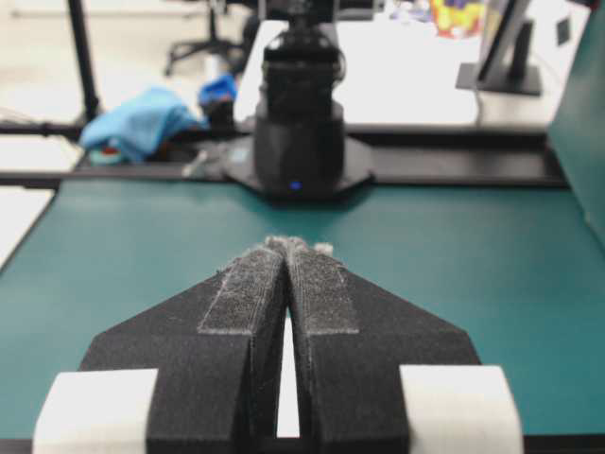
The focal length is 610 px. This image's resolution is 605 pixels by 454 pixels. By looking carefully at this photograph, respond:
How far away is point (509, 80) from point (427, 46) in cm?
28.1

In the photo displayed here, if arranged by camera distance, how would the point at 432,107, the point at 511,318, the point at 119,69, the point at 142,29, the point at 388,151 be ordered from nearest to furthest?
the point at 511,318 < the point at 388,151 < the point at 432,107 < the point at 119,69 < the point at 142,29

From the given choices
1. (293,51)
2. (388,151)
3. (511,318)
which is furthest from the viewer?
(388,151)

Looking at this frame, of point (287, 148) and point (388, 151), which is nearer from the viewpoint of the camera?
point (287, 148)

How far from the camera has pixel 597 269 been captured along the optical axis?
672 mm

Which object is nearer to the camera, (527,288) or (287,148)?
(527,288)

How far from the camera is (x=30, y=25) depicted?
430.7cm

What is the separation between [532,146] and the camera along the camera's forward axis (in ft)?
3.096

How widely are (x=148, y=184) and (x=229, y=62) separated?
2514 millimetres

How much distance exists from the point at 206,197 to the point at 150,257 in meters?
0.148

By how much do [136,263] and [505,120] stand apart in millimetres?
679

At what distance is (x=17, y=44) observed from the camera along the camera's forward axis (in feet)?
12.603

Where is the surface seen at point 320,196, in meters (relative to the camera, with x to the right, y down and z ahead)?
(0.028, -0.049, 0.763)

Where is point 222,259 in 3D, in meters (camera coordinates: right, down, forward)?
(-0.083, 0.026, 0.674)

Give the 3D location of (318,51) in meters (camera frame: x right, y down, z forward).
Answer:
(0.022, -0.209, 0.699)

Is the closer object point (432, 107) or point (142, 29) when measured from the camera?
point (432, 107)

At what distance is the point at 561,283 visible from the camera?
647 mm

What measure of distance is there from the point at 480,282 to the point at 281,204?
268 mm

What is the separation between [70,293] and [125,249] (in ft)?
0.292

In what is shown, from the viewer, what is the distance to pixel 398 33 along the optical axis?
1.524m

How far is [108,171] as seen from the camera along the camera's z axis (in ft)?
2.750

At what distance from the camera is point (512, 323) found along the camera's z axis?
58.9 cm

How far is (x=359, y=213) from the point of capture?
767mm
